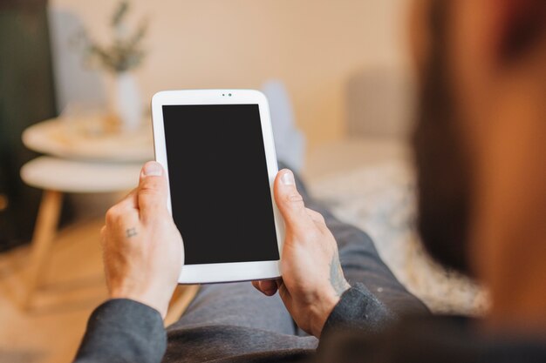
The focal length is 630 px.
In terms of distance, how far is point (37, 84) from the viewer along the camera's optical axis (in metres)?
2.31

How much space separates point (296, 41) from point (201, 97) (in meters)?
2.16

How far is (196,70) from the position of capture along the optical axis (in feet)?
9.00

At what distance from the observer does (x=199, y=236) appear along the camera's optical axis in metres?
0.66

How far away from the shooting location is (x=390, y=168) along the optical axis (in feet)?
6.06

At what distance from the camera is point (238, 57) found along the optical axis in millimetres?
2787

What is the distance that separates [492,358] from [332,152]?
204cm

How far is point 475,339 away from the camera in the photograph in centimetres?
34

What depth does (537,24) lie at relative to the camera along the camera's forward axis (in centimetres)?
29

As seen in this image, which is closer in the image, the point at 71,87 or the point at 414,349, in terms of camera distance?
the point at 414,349

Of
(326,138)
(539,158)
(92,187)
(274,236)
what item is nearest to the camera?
(539,158)

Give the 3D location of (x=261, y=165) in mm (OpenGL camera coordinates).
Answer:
(-13, 17, -701)

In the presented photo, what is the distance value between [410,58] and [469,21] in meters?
0.04

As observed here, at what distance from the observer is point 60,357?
5.45 ft

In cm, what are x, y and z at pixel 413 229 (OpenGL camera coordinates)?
(8, -3, -36)

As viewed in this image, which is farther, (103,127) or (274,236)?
(103,127)

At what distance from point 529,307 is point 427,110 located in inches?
4.5

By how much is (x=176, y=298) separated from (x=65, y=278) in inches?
31.7

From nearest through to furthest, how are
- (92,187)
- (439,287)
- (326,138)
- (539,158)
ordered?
(539,158), (439,287), (92,187), (326,138)

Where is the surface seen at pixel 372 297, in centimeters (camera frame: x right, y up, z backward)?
(10, -11, -60)

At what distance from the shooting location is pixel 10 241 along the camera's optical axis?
7.47 ft

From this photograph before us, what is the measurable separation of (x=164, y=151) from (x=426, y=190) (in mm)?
410
